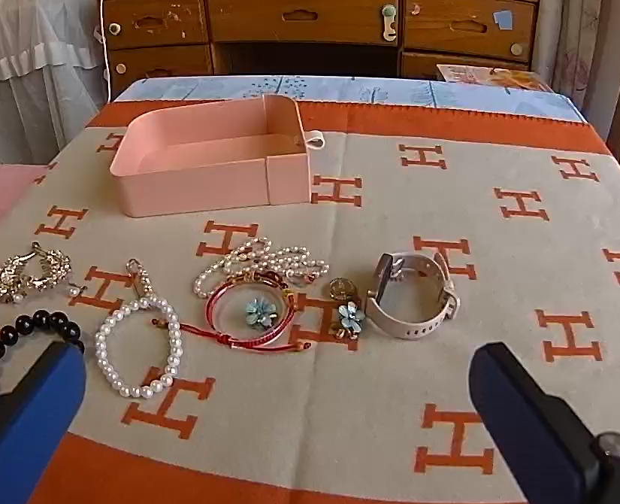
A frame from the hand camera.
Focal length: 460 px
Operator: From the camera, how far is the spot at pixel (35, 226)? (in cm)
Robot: ~39.1 cm
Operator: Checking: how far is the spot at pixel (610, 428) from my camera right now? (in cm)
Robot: ~22.8 cm
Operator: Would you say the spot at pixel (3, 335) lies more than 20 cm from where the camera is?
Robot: Yes
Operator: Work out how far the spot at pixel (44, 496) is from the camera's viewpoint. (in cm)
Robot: ~20.8 cm
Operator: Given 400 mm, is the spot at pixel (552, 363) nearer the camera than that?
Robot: Yes
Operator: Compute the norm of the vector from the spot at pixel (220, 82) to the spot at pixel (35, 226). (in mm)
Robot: ~355 mm
